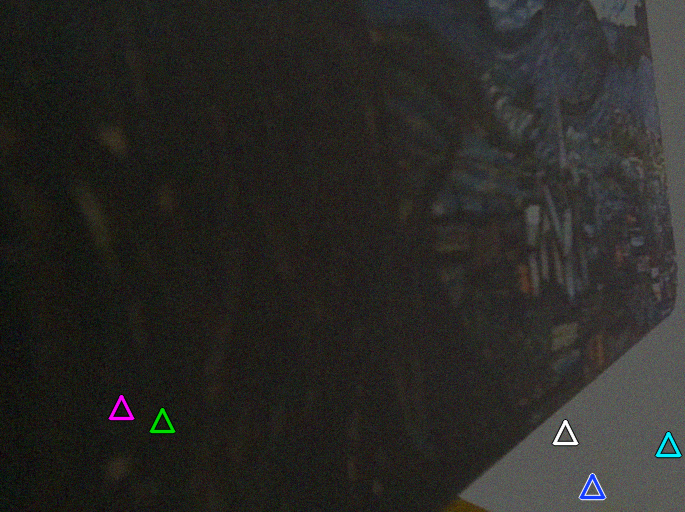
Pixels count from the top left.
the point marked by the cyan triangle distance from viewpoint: 51.1cm
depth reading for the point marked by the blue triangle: 46.3cm
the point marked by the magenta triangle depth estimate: 3.9cm
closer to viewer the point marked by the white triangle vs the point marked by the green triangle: the point marked by the green triangle
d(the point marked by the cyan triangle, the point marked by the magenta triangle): 57.6cm
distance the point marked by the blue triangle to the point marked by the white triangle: 9.5cm
